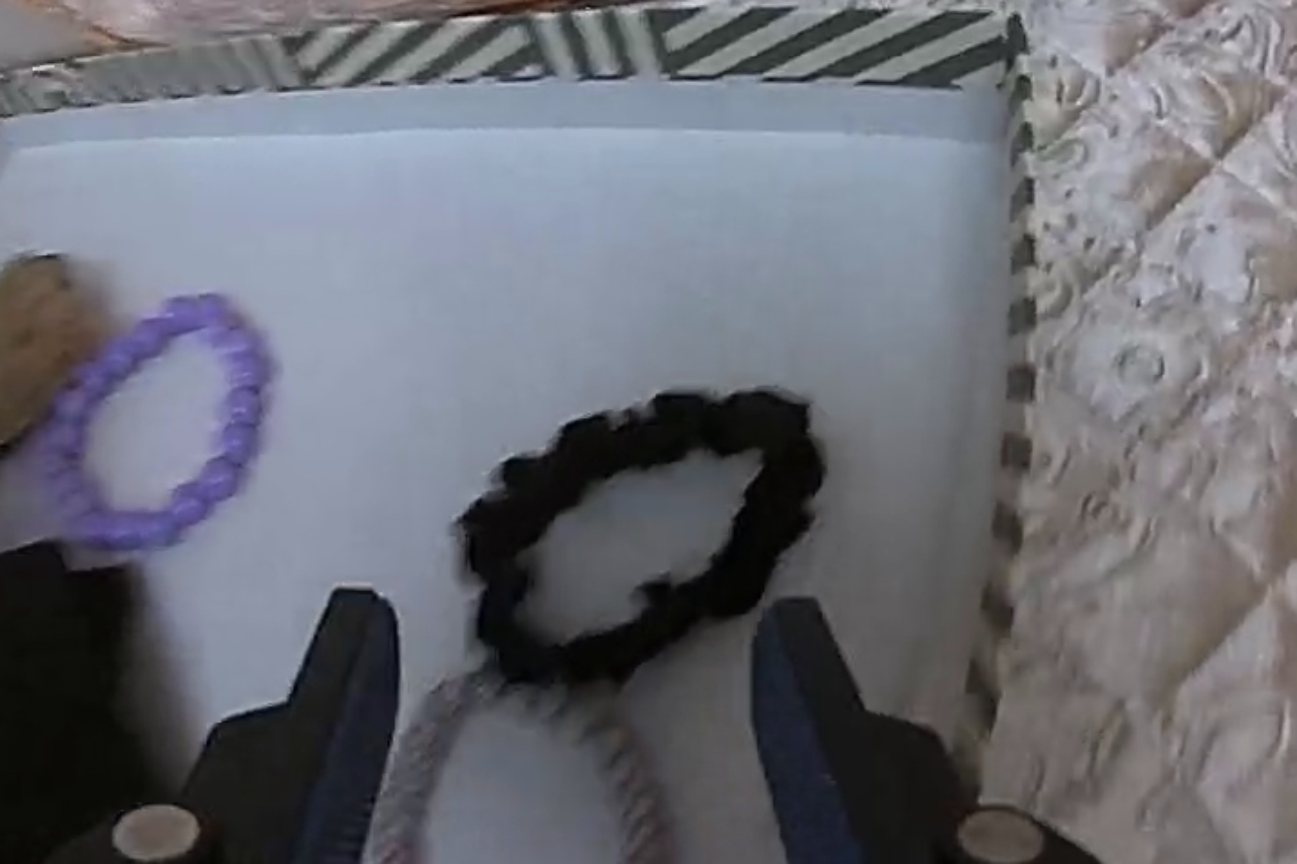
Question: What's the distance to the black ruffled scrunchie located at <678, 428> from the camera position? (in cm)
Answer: 20.4 cm

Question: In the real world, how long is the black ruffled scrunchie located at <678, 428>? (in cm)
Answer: 6.8 cm

